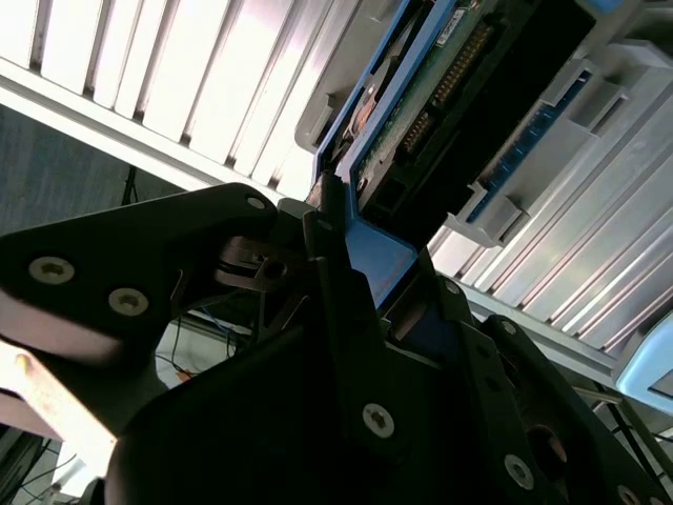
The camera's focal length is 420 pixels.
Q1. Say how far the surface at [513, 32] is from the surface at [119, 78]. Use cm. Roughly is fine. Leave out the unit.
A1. 31

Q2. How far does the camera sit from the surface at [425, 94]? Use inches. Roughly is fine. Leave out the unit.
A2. 5

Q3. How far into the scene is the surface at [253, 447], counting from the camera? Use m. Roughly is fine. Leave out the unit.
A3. 0.06

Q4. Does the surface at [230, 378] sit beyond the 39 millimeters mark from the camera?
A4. Yep.

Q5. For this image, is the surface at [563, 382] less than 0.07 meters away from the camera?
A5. Nope.

